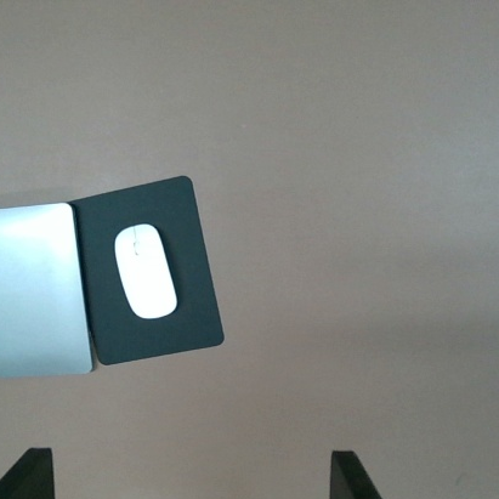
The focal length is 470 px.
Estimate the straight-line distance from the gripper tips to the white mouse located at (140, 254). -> 414 mm
